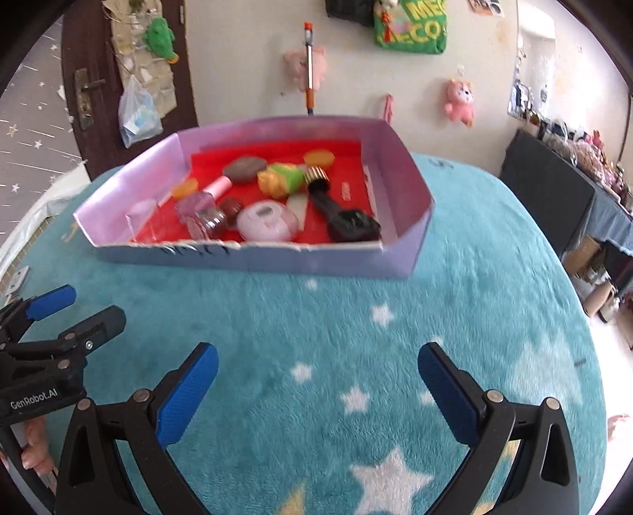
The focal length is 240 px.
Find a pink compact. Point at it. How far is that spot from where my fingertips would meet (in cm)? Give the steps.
Where the fingertips would meet: pixel (319, 342), depth ≈ 12.9 cm
Pink compact: pixel (267, 220), depth ≈ 18.0 cm
Ahead = object depth - fingertip depth = 18.0 - 12.9 = 5.1 cm
Right of the fingertips ≈ -3.9 cm
Down from the fingertips ≈ -7.8 cm
Straight-line distance = √(ahead² + right² + down²) = √(5.1² + (-3.9)² + (-7.8)²) = 10.1 cm
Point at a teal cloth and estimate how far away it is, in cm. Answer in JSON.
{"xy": [271, 433], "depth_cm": 10.5}
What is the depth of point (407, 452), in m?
0.09
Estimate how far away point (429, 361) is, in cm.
9.2
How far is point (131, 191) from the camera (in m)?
0.22
